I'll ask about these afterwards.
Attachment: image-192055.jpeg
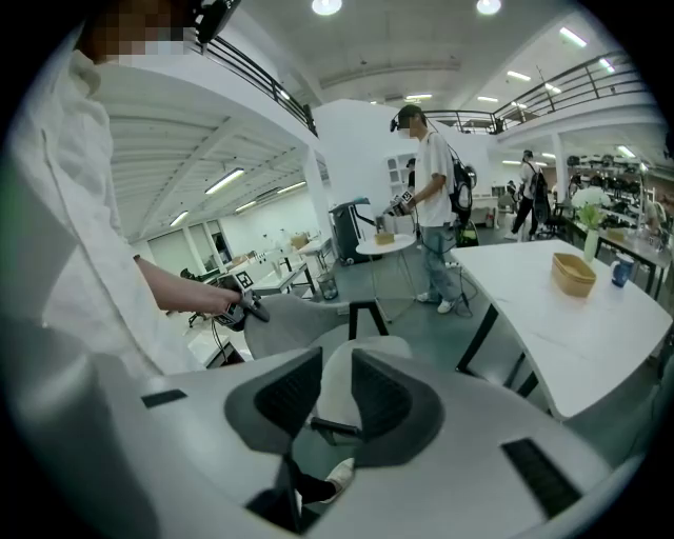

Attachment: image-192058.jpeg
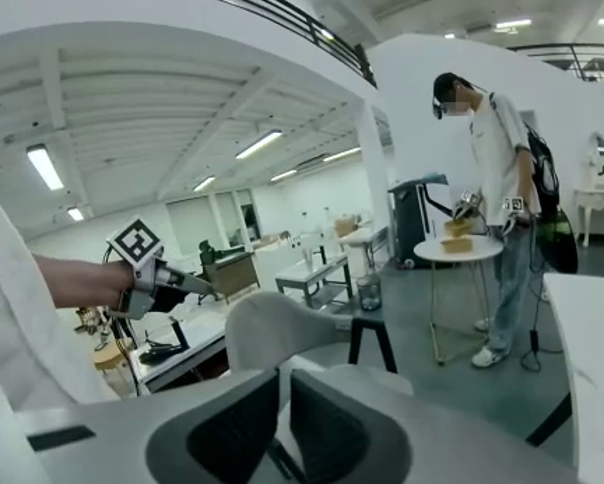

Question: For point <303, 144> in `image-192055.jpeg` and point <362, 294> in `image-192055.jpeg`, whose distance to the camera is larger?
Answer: point <303, 144> in `image-192055.jpeg`

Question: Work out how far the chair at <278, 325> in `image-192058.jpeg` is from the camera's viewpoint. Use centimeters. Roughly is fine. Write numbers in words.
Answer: seventy-one centimetres

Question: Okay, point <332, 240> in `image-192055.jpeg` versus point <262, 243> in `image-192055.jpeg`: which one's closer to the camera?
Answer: point <332, 240> in `image-192055.jpeg`

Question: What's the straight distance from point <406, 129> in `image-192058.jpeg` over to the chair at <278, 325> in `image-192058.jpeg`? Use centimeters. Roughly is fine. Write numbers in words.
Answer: three hundred seventy-five centimetres

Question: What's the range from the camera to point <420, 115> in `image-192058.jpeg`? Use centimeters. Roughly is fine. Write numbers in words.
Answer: two hundred ninety-eight centimetres

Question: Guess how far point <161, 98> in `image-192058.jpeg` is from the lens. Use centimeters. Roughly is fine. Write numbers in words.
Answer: one hundred eighty-five centimetres

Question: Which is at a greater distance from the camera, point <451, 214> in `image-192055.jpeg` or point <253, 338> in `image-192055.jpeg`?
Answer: point <451, 214> in `image-192055.jpeg`

